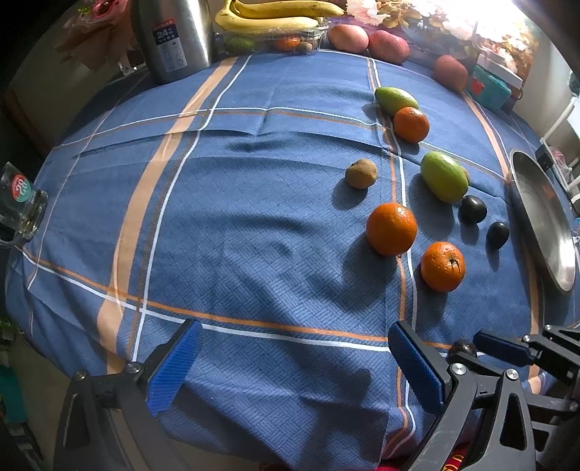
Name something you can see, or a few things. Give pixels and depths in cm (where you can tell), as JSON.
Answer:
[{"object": "blue checked tablecloth", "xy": [225, 224], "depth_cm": 15.7}, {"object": "teal box", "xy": [489, 88]}, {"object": "glass mug", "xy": [20, 202]}, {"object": "steel flask", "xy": [172, 36]}]

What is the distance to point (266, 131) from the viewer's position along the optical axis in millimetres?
186

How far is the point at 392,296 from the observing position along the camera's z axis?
0.465 ft

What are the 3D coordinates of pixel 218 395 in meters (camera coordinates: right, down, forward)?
(-0.049, 0.091, 0.117)

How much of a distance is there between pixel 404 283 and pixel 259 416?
0.436 feet

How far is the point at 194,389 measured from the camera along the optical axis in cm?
11.8

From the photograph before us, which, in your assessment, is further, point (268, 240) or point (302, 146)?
point (302, 146)

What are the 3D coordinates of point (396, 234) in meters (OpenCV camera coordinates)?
(0.064, -0.013, 0.129)

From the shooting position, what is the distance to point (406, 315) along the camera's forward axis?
0.137 meters

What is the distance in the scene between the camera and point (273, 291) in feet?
0.463

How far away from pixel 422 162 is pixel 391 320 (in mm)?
138

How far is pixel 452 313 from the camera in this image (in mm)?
139

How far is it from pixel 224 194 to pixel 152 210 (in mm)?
69

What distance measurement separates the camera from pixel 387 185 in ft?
0.563

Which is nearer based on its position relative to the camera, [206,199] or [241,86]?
[206,199]

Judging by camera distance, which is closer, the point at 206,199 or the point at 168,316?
the point at 168,316

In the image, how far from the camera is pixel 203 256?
150mm

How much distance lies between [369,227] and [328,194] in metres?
0.045
